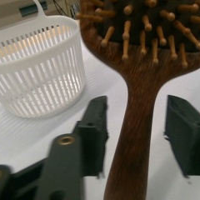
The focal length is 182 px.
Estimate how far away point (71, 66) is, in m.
0.233
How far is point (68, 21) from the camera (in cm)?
25.9
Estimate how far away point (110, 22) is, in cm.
9.8
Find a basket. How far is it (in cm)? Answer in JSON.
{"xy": [26, 71], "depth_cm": 19.2}
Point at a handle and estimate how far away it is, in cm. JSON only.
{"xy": [138, 116], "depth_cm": 9.0}
